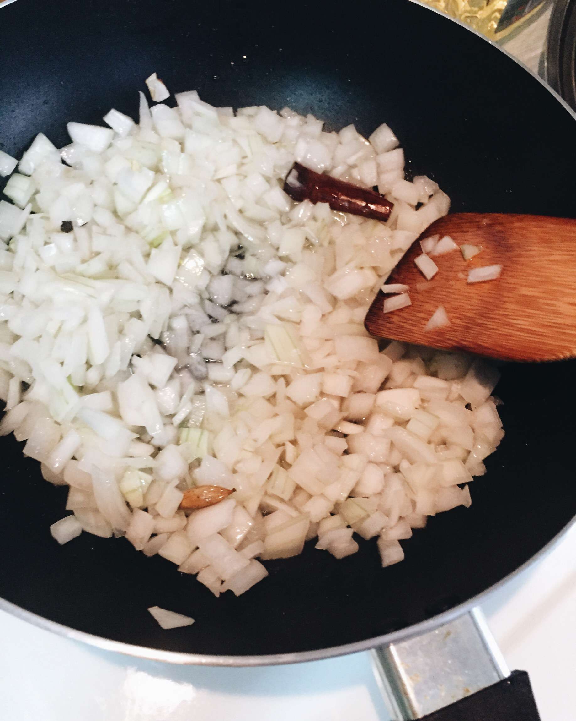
Q1. How far back from the lens is the chopped onion at x=170, y=618, in m? Number only.
A1. 0.221

Q2. Looking at the picture, what's the actual width of the chopped onion at x=170, y=618, in m? Number only.
A2. 0.007

Q3. Please tell me how long the chopped onion at x=170, y=618 is. Report lengths in m. Number only.
A3. 0.015

